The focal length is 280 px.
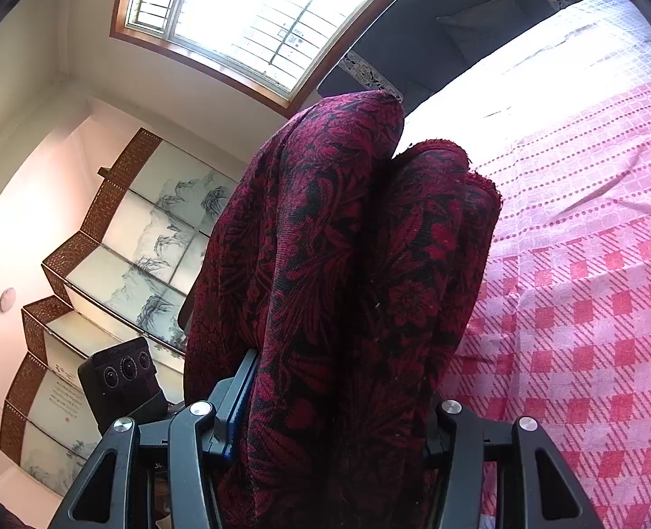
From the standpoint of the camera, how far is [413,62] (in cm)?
94.1

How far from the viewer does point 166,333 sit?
1674 millimetres

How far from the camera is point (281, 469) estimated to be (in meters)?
0.064

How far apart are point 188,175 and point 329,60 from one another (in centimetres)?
139.5

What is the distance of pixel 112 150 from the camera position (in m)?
1.694

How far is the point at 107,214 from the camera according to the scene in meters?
1.691

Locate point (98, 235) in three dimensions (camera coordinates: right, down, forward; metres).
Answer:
(-1.815, -0.269, 1.660)

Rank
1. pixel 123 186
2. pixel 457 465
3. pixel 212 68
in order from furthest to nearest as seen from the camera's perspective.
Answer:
pixel 123 186 > pixel 212 68 > pixel 457 465

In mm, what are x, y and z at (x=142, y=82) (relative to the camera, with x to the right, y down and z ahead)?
(-1506, -1550, 1553)

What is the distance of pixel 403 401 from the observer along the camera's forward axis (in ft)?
0.205

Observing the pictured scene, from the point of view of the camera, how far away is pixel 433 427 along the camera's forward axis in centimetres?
7.0

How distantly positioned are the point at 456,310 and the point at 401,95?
4.478ft

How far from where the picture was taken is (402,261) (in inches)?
2.66

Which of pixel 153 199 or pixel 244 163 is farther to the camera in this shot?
pixel 244 163

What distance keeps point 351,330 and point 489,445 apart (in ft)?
0.184

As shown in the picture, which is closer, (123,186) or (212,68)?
(212,68)

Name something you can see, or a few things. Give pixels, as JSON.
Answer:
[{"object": "bedsheet", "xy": [595, 292]}]

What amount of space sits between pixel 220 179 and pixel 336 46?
138.5 cm
